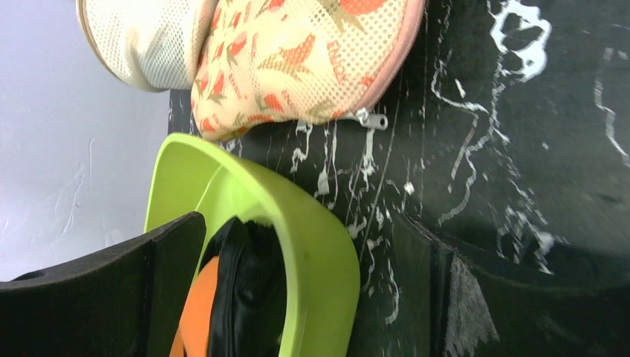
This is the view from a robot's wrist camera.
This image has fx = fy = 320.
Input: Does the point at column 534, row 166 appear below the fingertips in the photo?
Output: no
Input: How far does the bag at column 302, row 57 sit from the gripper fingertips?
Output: roughly 9.6cm
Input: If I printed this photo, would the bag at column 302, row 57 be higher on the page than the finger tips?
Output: yes
